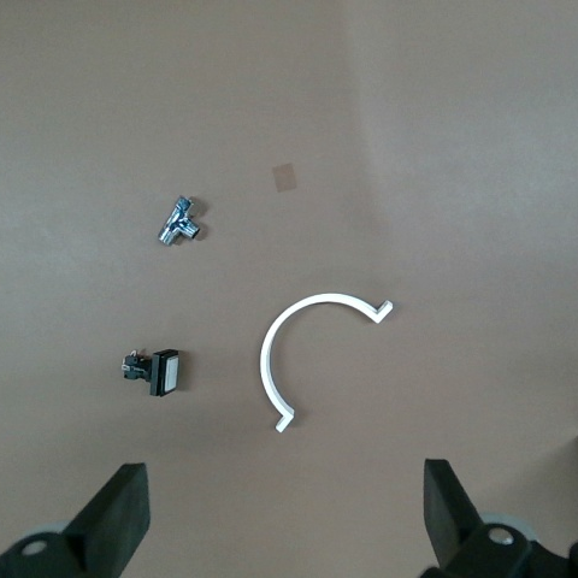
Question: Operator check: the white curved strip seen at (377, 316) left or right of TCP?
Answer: right

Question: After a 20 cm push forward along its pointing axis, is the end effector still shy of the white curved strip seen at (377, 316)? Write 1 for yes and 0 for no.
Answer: 1

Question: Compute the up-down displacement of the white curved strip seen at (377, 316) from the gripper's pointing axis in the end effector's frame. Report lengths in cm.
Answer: up by 0.5 cm

